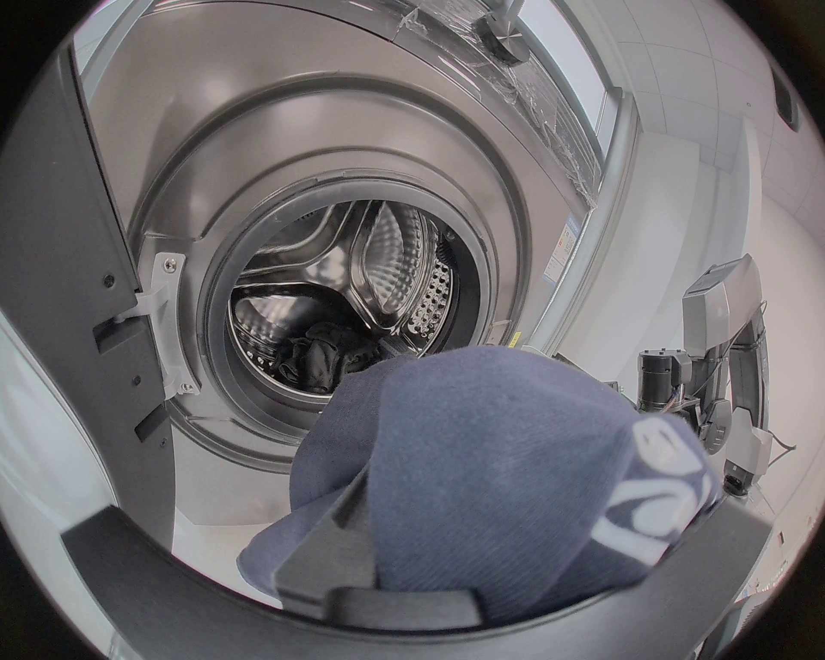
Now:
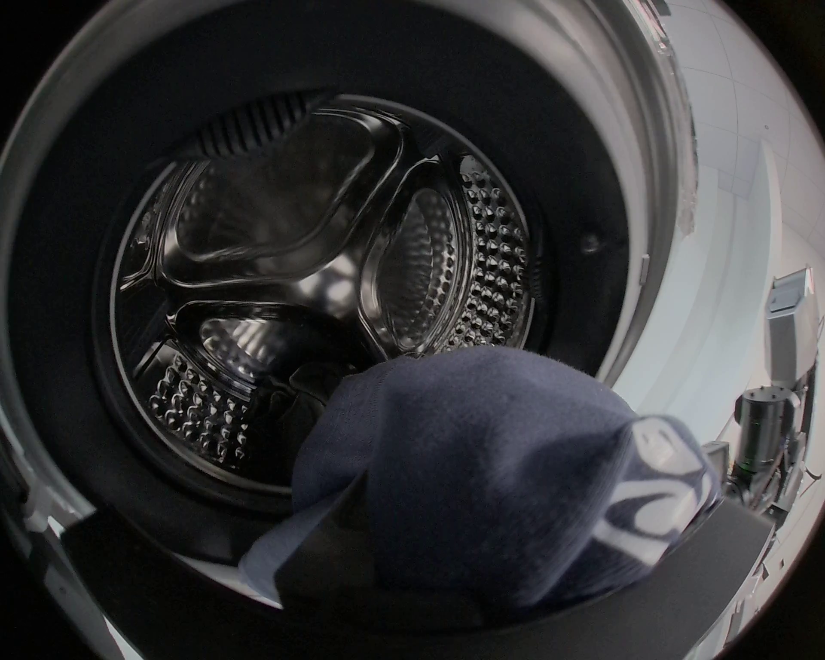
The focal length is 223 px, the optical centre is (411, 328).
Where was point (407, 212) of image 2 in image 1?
[380, 212]
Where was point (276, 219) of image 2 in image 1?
[289, 225]
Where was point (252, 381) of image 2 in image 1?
[273, 344]
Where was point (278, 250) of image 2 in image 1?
[292, 247]
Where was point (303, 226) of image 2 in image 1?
[308, 229]
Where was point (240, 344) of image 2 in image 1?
[264, 316]
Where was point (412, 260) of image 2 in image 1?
[386, 247]
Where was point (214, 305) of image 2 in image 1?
[247, 288]
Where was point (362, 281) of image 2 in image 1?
[352, 264]
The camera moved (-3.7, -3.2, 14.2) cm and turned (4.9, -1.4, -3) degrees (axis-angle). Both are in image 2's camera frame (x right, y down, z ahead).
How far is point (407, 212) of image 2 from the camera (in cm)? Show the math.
Match in image 1: (380, 212)
Lens distortion: too large to triangulate
Depth by eye ≈ 31.3 cm
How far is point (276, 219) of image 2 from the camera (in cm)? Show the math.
Match in image 1: (289, 225)
Lens distortion: too large to triangulate
Depth by eye ≈ 24.2 cm
